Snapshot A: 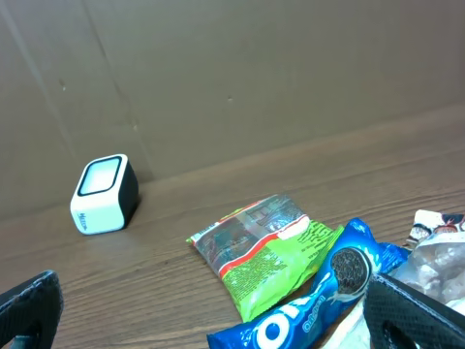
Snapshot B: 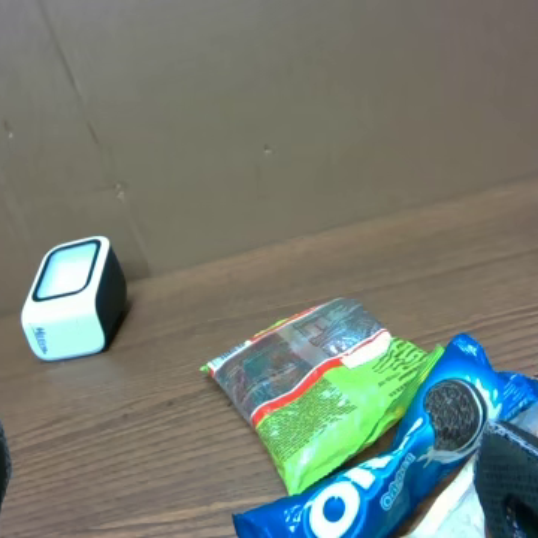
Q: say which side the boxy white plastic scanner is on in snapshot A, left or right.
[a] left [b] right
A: [a] left
